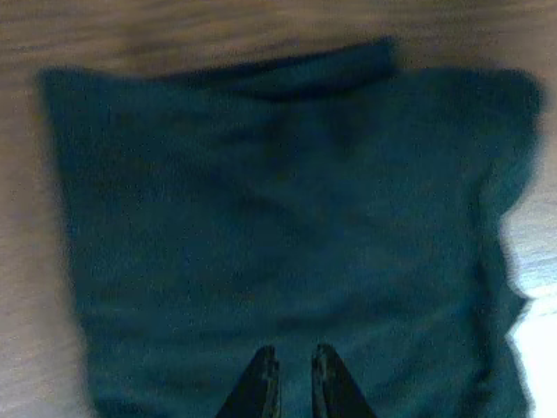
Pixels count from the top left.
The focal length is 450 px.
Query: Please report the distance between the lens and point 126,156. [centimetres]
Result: 19.4 centimetres.
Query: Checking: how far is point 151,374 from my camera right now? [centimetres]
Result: 19.9 centimetres.
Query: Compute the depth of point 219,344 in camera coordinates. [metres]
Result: 0.203 metres.
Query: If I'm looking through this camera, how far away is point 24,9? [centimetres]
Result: 18.6 centimetres.
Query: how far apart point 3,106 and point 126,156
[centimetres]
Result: 5.0 centimetres.
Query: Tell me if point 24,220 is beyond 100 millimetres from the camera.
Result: Yes.
